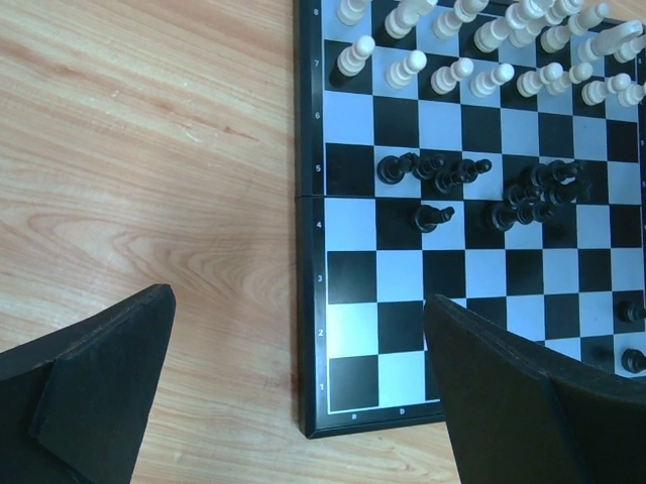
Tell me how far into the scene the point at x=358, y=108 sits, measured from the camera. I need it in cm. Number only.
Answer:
26.8
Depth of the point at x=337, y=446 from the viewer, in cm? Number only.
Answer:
27.2
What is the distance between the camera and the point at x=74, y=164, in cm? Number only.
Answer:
22.9
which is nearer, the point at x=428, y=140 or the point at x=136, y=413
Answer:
point at x=136, y=413
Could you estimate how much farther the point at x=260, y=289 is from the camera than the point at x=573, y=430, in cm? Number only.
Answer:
19.2
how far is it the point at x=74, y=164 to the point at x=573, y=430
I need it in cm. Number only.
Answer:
24.8
